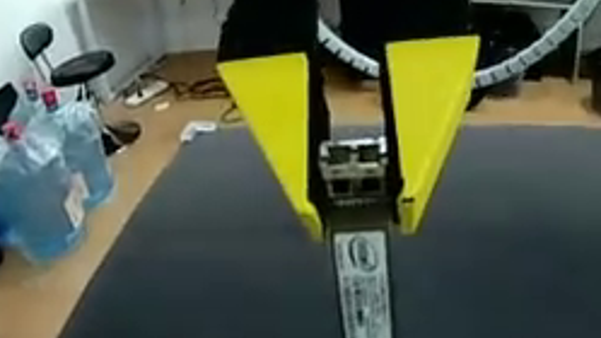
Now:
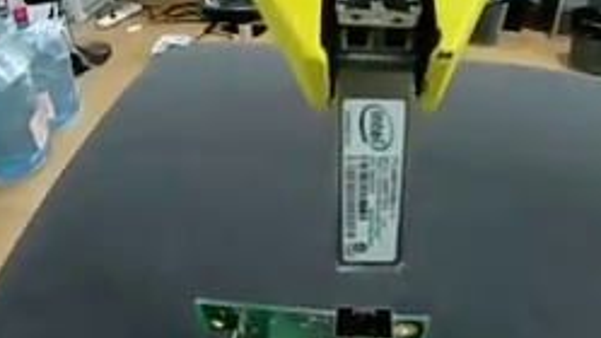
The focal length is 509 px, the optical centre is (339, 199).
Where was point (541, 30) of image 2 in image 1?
[562, 76]
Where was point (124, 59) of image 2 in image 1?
[154, 138]
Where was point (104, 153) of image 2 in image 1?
[141, 242]
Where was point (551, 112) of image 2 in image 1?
[568, 170]
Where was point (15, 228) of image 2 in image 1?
[55, 307]
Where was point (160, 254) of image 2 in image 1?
out of view
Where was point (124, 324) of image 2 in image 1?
out of view
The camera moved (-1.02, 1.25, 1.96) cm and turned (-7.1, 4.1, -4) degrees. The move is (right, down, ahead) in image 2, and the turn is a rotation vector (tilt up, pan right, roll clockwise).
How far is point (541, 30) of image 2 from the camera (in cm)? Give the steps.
Match in image 1: (562, 76)
Lens distortion: too large to triangulate
Depth by eye: about 243.0 cm
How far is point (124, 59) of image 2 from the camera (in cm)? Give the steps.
Match in image 1: (154, 138)
Lens distortion: too large to triangulate
Depth by eye: about 216.4 cm
